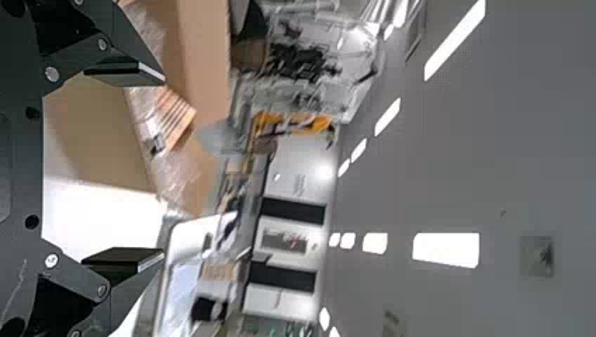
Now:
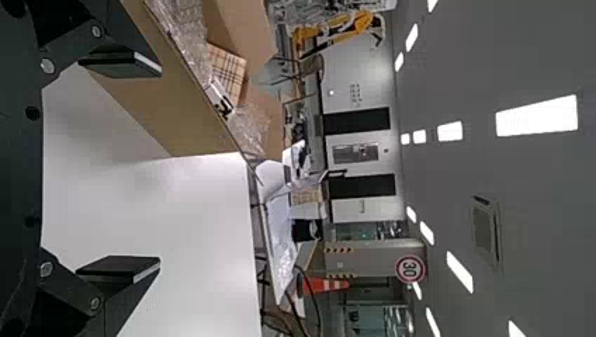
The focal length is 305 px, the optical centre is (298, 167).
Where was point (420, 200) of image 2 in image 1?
[338, 306]
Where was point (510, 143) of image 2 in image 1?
[422, 267]
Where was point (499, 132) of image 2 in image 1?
[414, 254]
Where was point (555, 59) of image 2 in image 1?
[465, 202]
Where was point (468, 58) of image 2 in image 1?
[400, 181]
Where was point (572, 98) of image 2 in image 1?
[477, 237]
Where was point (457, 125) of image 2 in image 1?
[382, 237]
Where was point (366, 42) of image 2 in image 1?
[318, 143]
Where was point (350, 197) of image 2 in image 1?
[267, 285]
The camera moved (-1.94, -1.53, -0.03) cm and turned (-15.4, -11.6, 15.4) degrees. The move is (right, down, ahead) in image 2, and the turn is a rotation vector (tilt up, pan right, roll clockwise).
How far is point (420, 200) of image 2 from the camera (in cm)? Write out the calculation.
Match in image 1: (338, 306)
Lens distortion: small
Without the rotation = (338, 306) rotated by (15.4, 11.6, -15.4) degrees = (422, 198)
Parallax in x = 422 - 420 = 2 px, too small to triangulate
Estimated depth ≈ 806.5 cm
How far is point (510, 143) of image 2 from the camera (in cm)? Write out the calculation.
Match in image 1: (422, 267)
Lens distortion: small
Without the rotation = (422, 267) rotated by (15.4, 11.6, -15.4) degrees = (508, 141)
Parallax in x = 508 - 510 = -2 px, too small to triangulate
Estimated depth ≈ 320.7 cm
